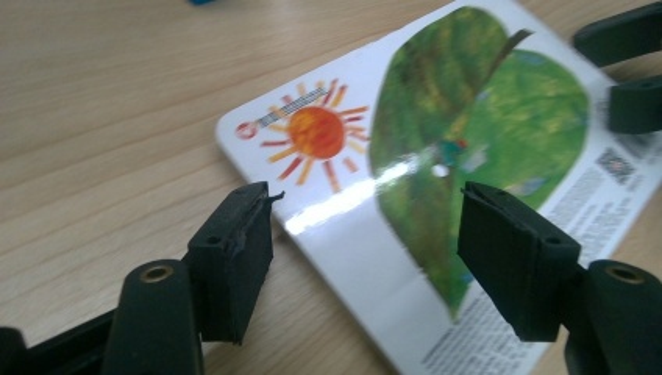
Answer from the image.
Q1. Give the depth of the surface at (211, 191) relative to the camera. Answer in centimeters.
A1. 12.0 centimeters.

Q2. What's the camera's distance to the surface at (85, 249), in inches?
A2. I'd say 4.1 inches.

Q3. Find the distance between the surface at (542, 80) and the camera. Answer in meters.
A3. Estimated at 0.163 meters.

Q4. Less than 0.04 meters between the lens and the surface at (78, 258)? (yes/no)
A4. No.

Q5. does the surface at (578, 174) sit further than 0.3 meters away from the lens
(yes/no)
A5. No.

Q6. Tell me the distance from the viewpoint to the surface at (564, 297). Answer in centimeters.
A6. Estimated at 6.2 centimeters.

